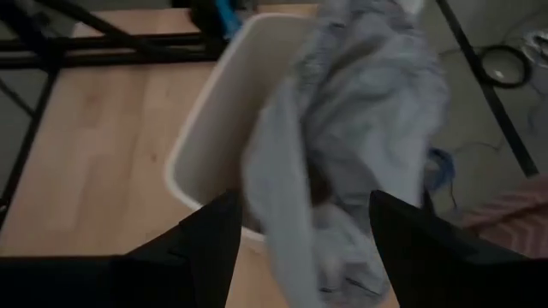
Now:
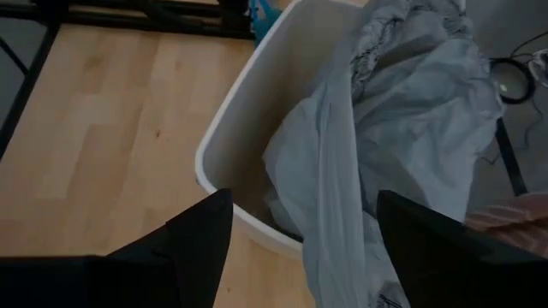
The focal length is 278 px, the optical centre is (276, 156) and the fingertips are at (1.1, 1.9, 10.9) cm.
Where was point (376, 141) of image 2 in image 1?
[338, 137]
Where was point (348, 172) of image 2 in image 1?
[292, 168]
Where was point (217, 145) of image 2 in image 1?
[189, 158]
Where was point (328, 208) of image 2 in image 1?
[281, 201]
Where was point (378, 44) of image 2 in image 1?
[319, 49]
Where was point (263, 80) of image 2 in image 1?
[230, 95]
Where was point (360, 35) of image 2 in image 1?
[301, 44]
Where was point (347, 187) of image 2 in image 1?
[295, 179]
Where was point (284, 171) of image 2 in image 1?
[252, 175]
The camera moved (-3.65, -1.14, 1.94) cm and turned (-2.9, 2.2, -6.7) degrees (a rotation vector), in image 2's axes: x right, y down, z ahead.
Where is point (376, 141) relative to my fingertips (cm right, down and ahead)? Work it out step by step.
Same point in image 1: (338, 137)
Lens distortion: small
Corrected for the turn = (338, 137) rotated by (2.9, -2.2, 6.7) degrees = (330, 130)
Parallax in x = 330 − 376 = -46 px
Pixels from centre = 330 − 276 = 54 px
Depth = (focal length × move right − pixels from centre × move ahead) / parallax = (278 × (-3.65) − 54 × 1.94) / (-46) = (-1014.7 − 104.76) / (-46) = -1119.46 / (-46) = 24.3 cm
Right of the camera = (x − centre x) × depth / focal length = (376 − 276) × 24.3 / 278 = 8.7 cm
Down from the camera = (y − centre y) × depth / focal length = (141 − 156) × 24.3 / 278 = -1.3 cm
From the fingertips = (right, down, depth) − fingertips = (8.7, -1.3, 24.3) − (1.1, 1.9, 10.9) = (7.6, -3.2, 13.4) cm
Is that point where the fingertips would close? no
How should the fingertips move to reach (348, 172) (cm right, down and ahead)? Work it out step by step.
Same point in image 1: (292, 168)
Lens distortion: small
Corrected for the turn = (292, 168) rotated by (2.9, -2.2, 6.7) degrees = (281, 155)
Parallax in x = 281 − 348 = -67 px
Pixels from centre = 281 − 276 = 5 px
Depth = (focal length × move right − pixels from centre × move ahead) / parallax = (278 × (-3.65) − 5 × 1.94) / (-67) = (-1014.7 − 9.7) / (-67) = -1024.4 / (-67) = 15.3 cm
Right of the camera = (x − centre x) × depth / focal length = (348 − 276) × 15.3 / 278 = 4.0 cm
Down from the camera = (y − centre y) × depth / focal length = (172 − 156) × 15.3 / 278 = 0.9 cm
From the fingertips = (right, down, depth) − fingertips = (4.0, 0.9, 15.3) − (1.1, 1.9, 10.9) = (2.9, -1.0, 4.4) cm
Is that point where the fingertips would close? no
